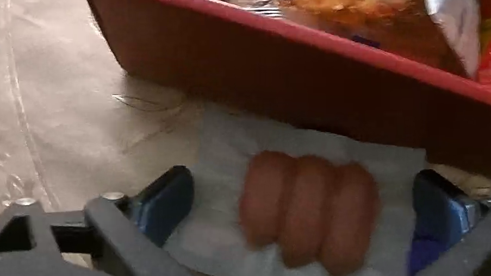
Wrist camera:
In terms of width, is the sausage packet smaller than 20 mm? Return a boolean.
false
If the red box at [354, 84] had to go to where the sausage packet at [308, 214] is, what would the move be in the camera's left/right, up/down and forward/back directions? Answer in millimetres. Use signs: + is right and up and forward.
(-14, -47, +15)
